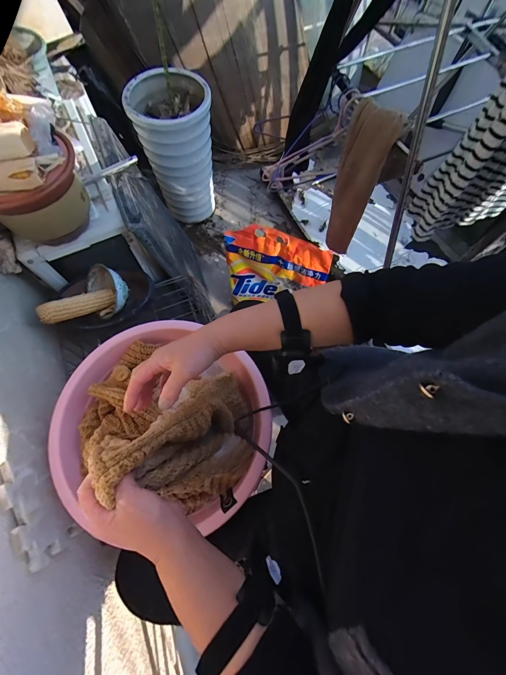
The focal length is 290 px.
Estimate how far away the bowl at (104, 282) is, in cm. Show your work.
Edge pixels: (94, 265), (119, 311)
Actual span: about 11.9 cm
Span in pixels = sqrt((119 - 94)^2 + (311 - 265)^2) = 52 px
Depth = focal length * actual span / span in pixels = 290 * 11.9 / 52 = 66.4 cm
